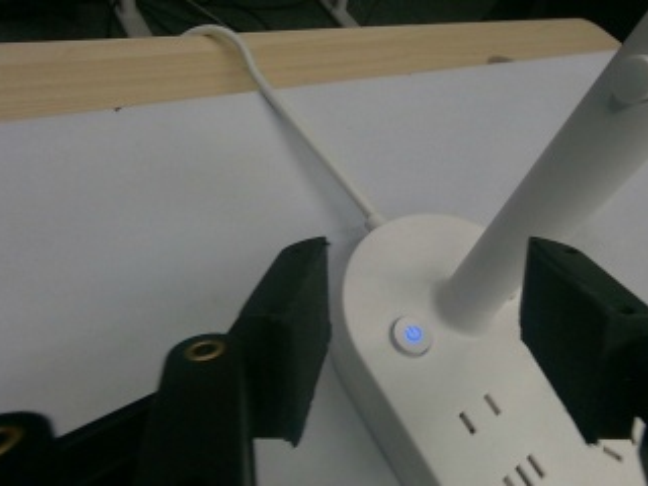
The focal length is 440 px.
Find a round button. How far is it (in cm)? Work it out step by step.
Location: (412, 337)
Edges: (394, 321), (424, 352)
Span in pixels = sqrt((424 - 394)^2 + (352 - 321)^2) = 43 px
Real span: about 1.6 cm
Depth = focal length * real span / span in pixels = 440 * 1.6 / 43 = 16.4 cm
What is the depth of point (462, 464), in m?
0.144
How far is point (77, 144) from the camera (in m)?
0.210
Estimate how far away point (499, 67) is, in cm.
37.4
